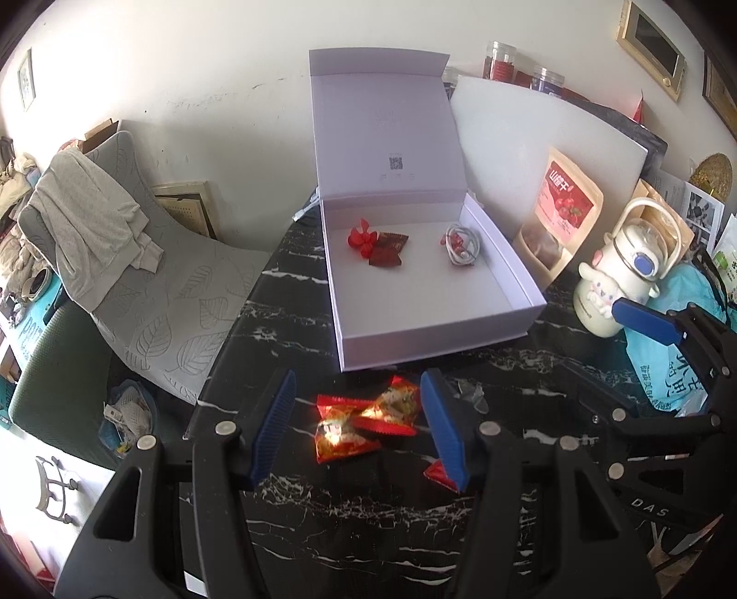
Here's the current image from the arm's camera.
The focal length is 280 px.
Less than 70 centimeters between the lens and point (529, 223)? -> yes
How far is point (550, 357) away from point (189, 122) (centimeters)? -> 96.4
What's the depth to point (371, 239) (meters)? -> 0.373
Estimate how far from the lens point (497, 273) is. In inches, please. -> 13.6
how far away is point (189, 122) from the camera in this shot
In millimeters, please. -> 590
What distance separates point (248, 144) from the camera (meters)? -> 0.634
